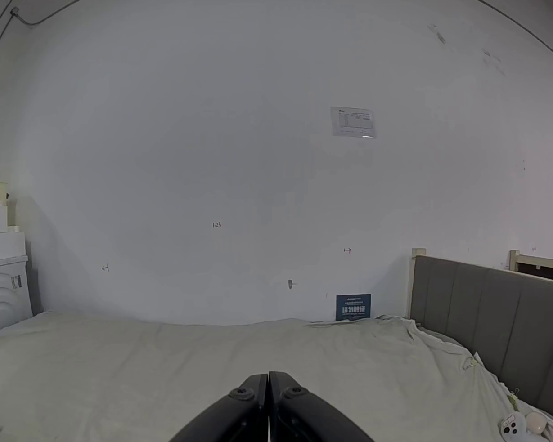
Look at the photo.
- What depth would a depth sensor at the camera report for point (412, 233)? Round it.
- 47 inches.
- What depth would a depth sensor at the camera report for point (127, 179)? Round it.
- 47 inches.
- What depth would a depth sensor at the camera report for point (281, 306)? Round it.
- 46 inches.
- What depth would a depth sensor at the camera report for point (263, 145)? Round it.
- 48 inches.
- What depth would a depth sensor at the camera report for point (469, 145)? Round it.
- 48 inches.
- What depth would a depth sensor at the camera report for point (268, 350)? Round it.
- 32 inches.
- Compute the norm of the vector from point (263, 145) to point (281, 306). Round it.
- 31 inches.
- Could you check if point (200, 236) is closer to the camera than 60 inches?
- Yes.
